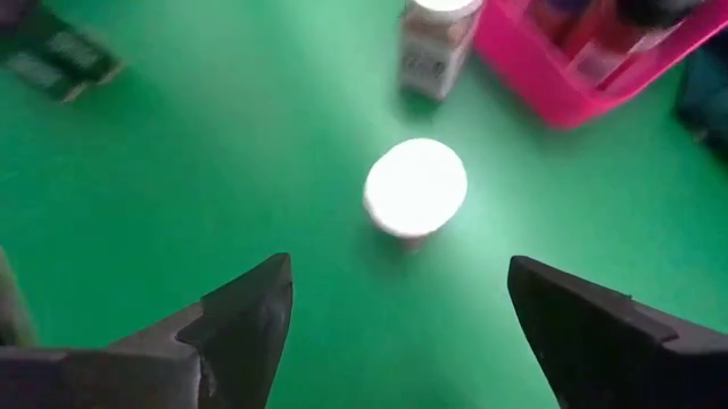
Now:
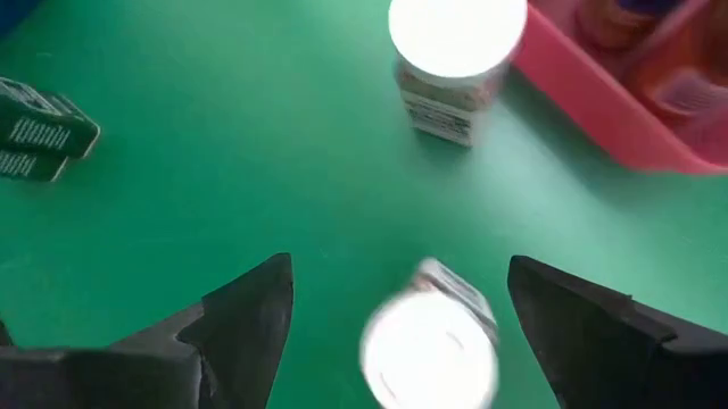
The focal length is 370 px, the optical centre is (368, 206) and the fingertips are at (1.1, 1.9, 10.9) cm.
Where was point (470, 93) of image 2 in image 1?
[450, 29]
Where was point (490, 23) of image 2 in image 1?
out of view
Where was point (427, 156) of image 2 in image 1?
[408, 110]
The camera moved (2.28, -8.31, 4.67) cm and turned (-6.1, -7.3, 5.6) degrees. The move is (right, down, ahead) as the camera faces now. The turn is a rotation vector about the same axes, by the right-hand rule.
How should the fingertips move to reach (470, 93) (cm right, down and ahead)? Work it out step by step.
Match in image 1: (450, 29)
Lens distortion: small
With the camera's turn undone = (450, 29) rotated by (6.1, 7.3, -5.6) degrees = (486, -40)
Disparity in y = -40 - 93 = -133 px
Pixels from centre = -40 - 206 = -246 px
Depth = (focal length * move down - pixels from centre * move ahead) / disparity = (370 * (-8.31) - (-246) * 4.67) / (-133) = (-3074.7 - (-1148.82)) / (-133) = -1925.88 / (-133) = 14.5 cm
Right of the camera = (x - centre x) * depth / focal length = (470 - 368) * 14.5 / 370 = 4.0 cm
Down from the camera = (y - centre y) * depth / focal length = (93 - 206) * 14.5 / 370 = -4.4 cm
Offset = (right, down, depth) - fingertips = (4.0, -4.4, 14.5) - (1.1, 1.9, 10.9) = (2.9, -6.3, 3.6) cm
Would the fingertips close on that exact spot? no
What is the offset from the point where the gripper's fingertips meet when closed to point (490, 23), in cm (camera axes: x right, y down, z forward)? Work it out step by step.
Match in image 1: out of view, so can't triangulate
Depth ≈ 12.6 cm
Right of the camera = (x - centre x) * depth / focal length = (490 - 368) * 12.6 / 370 = 4.2 cm
Down from the camera = (y - centre y) * depth / focal length = (23 - 206) * 12.6 / 370 = -6.2 cm
Offset = (right, down, depth) - fingertips = (4.2, -6.2, 12.6) - (1.1, 1.9, 10.9) = (3.1, -8.1, 1.7) cm
Would the fingertips close on that exact spot? no
